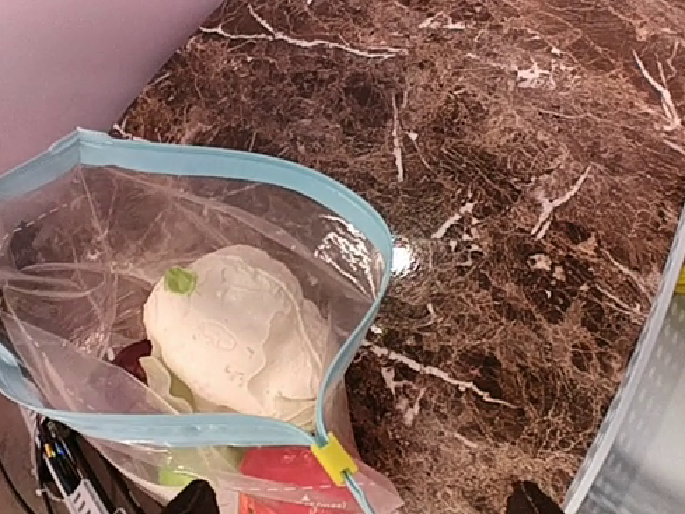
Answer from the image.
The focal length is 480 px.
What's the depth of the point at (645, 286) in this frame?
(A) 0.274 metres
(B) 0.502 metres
(A)
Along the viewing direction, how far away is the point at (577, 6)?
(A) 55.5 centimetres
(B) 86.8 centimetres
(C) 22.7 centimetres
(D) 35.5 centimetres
(D)
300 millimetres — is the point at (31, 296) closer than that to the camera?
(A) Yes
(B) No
(A)
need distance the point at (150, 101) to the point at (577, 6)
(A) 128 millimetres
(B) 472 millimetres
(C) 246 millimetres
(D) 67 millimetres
(B)
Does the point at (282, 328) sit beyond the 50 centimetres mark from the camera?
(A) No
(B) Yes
(A)
